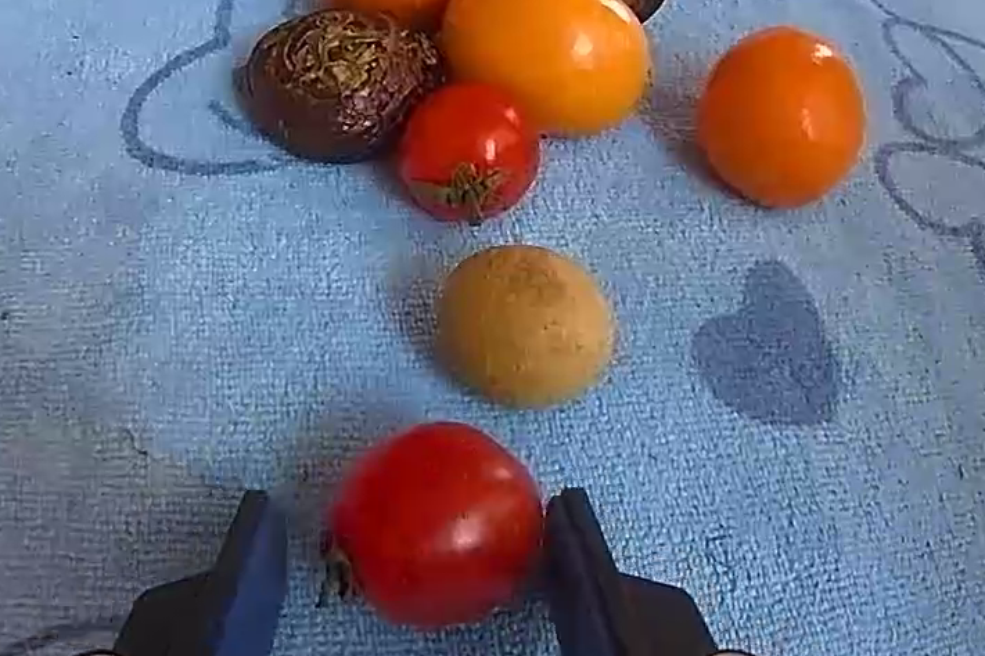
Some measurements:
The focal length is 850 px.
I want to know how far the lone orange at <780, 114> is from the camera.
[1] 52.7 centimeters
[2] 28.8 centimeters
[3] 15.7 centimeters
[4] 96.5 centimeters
3
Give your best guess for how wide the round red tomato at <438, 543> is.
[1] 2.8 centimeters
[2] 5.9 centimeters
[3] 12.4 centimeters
1
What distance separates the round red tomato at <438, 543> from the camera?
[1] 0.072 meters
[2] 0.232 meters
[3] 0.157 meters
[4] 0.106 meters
4
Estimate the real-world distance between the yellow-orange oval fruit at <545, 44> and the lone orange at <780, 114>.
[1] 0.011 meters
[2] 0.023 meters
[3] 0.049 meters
3
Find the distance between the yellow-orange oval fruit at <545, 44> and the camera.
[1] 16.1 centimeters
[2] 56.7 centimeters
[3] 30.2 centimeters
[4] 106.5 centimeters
1
